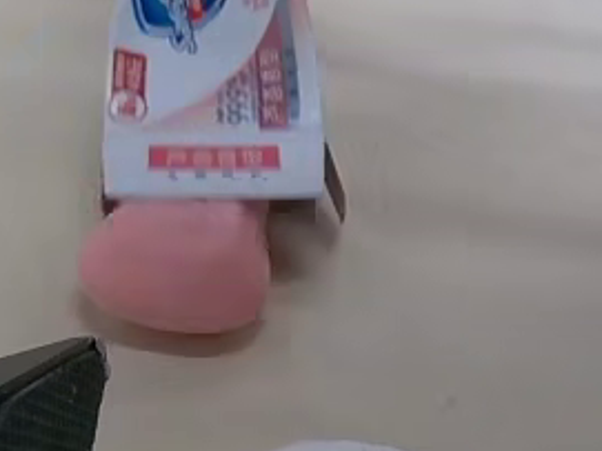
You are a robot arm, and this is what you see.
Grasp planning: width of the pink soap bar, in millimeters? Roughly is fine. Return JSON. -> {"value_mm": 49}
The pink soap bar is how far from the camera, in millimeters? Roughly is fine. Return JSON. -> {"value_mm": 223}
